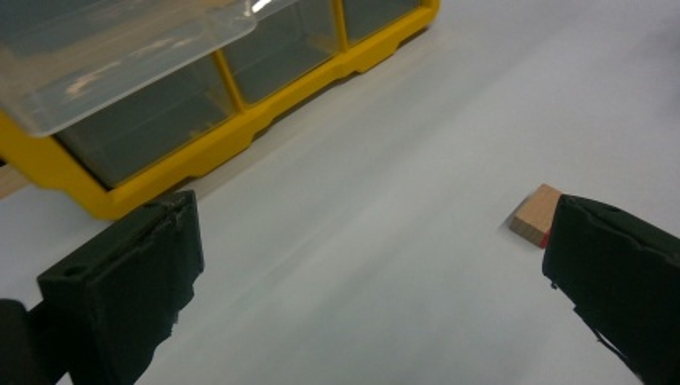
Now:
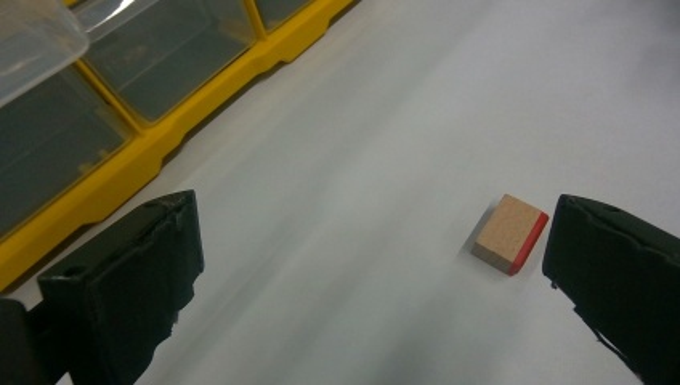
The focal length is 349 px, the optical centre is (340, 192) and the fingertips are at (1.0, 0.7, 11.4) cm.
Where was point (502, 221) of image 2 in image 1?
[538, 203]
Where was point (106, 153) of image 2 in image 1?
[212, 124]
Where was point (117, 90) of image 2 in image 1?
[233, 74]
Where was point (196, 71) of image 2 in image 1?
[290, 69]
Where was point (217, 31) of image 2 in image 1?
[305, 42]
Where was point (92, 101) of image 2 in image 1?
[205, 84]
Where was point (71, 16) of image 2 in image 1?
[244, 5]
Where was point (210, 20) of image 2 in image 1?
[301, 34]
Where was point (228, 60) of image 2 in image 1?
[315, 64]
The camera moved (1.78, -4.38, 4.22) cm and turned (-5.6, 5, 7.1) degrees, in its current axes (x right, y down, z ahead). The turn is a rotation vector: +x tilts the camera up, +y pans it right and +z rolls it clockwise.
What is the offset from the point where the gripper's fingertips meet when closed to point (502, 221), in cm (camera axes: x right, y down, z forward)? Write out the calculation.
In image 1: (538, 203)
Lens distortion: small
With the camera's turn undone = (538, 203) rotated by (5.6, -5, -7.1) degrees = (498, 147)
Disparity in y = 147 - 221 = -74 px
Pixels from centre = 147 - 192 = -45 px
Depth = (focal length · move down - pixels from centre · move ahead) / disparity = (349 · (-4.38) - (-45) · 4.22) / (-74) = (-1528.62 - (-189.9)) / (-74) = -1338.72 / (-74) = 18.1 cm
Right of the camera = (x - centre x) · depth / focal length = (502 - 340) · 18.1 / 349 = 8.4 cm
Down from the camera = (y - centre y) · depth / focal length = (221 - 192) · 18.1 / 349 = 1.5 cm
Offset = (right, down, depth) - fingertips = (8.4, 1.5, 18.1) - (1.0, 0.7, 11.4) = (7.4, 0.8, 6.7) cm
Between the fingers? no
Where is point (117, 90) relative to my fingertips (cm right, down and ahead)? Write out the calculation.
In image 1: (233, 74)
Lens distortion: small
With the camera's turn undone = (233, 74) rotated by (5.6, -5, -7.1) degrees = (177, 47)
Disparity in x = 177 - 117 = 60 px
Pixels from centre = 177 - 340 = -163 px
Depth = (focal length · move right - pixels from centre · move ahead) / disparity = (349 · 1.78 - (-163) · 4.22) / 60 = (621.22 - (-687.86)) / 60 = 1309.08 / 60 = 21.8 cm
Right of the camera = (x - centre x) · depth / focal length = (117 - 340) · 21.8 / 349 = -13.9 cm
Down from the camera = (y - centre y) · depth / focal length = (90 - 192) · 21.8 / 349 = -6.4 cm
Offset = (right, down, depth) - fingertips = (-13.9, -6.4, 21.8) - (1.0, 0.7, 11.4) = (-14.9, -7.1, 10.4) cm
Between the fingers? no
